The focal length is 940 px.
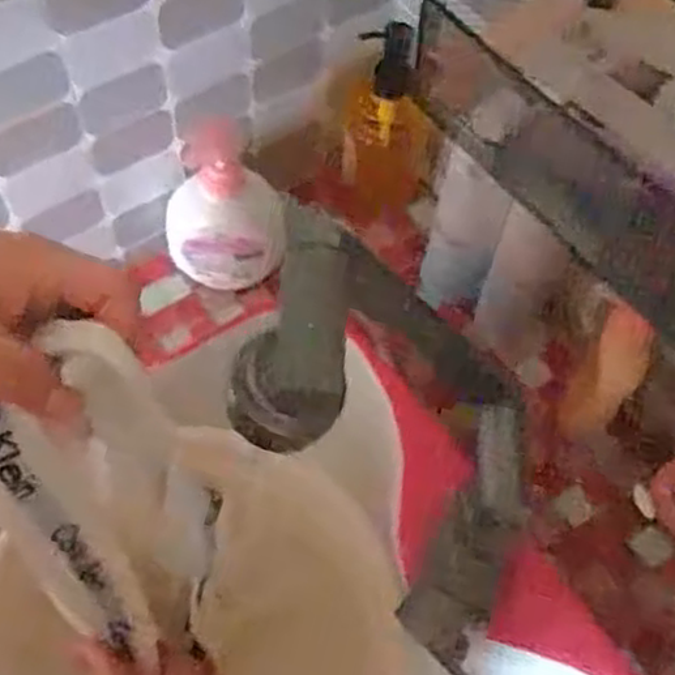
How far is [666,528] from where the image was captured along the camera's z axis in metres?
0.76

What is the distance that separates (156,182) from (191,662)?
406mm

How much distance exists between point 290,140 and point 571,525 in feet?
1.32

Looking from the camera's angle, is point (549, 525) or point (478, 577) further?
point (549, 525)

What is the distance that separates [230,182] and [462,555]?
0.36 metres

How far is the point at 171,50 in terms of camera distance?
2.266ft

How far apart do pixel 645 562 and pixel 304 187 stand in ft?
1.37

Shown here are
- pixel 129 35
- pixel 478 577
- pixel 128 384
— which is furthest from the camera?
pixel 129 35

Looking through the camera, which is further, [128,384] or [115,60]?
[115,60]

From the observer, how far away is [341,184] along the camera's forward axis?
83.6 cm

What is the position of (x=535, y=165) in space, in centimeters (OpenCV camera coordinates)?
(11.0, -9.6, 52.4)

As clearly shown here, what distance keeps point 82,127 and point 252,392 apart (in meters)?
0.41

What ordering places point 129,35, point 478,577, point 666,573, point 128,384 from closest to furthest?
point 128,384 < point 478,577 < point 129,35 < point 666,573

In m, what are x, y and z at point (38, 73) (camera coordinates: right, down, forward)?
(-0.211, -0.187, 0.639)

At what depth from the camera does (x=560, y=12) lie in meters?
0.58

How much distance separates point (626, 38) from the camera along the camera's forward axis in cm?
55.8

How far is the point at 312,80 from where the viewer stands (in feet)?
2.64

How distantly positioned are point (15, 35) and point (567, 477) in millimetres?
543

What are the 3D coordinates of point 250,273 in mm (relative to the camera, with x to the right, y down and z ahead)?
(-78, -57, 822)

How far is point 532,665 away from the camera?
57.7 cm

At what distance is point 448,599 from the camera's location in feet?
1.73

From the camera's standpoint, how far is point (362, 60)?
31.08 inches

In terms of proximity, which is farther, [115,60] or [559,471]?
[559,471]
